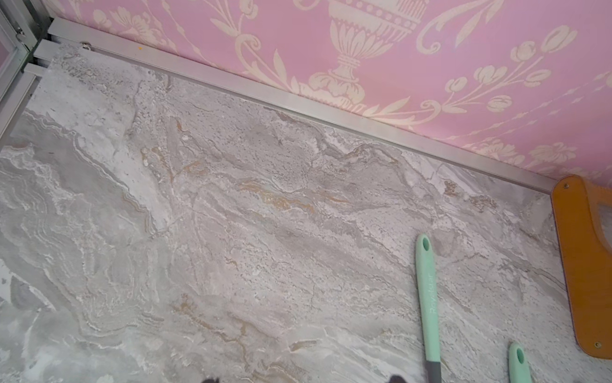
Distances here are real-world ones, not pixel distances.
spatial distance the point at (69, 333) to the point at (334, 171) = 10.1 inches.
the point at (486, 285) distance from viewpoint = 12.8 inches.
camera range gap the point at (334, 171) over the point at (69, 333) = 4.3 inches.
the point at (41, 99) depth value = 11.0 inches.
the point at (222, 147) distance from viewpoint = 12.0 inches.
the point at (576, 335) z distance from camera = 13.0 inches.
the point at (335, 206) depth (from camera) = 12.4 inches.
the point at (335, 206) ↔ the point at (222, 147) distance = 4.8 inches.
